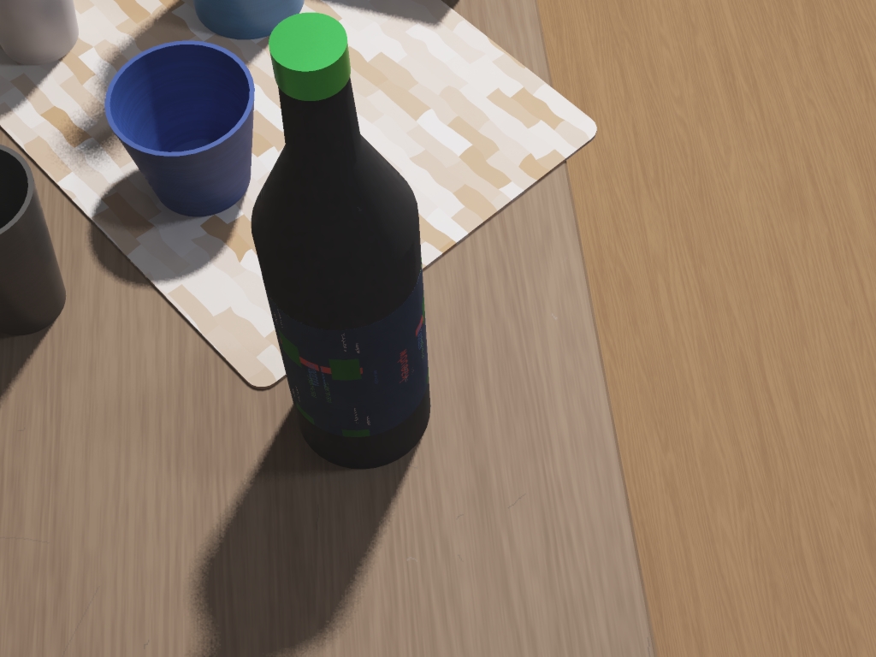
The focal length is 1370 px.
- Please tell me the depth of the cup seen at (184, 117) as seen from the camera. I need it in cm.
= 86.0
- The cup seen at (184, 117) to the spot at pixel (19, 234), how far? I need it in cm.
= 16.6
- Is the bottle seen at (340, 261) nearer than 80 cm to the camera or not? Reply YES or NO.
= YES
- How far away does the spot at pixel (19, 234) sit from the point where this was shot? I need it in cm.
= 73.0
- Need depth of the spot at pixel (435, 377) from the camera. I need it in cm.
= 79.0
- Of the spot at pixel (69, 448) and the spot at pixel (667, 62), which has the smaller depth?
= spot at pixel (69, 448)
